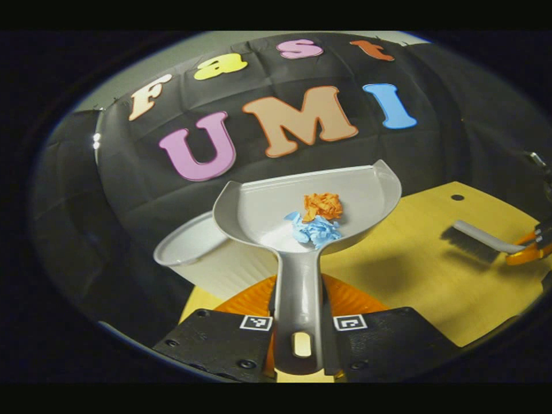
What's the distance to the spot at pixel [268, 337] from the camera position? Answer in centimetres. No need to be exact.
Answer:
6 cm
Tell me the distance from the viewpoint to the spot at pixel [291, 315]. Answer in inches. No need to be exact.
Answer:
4 in
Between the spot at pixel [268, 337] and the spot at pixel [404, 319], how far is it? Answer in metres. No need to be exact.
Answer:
0.06 m
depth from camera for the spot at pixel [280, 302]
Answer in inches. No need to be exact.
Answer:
4 in
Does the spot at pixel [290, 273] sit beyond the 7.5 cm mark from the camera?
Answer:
yes
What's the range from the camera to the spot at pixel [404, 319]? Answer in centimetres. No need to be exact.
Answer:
5 cm
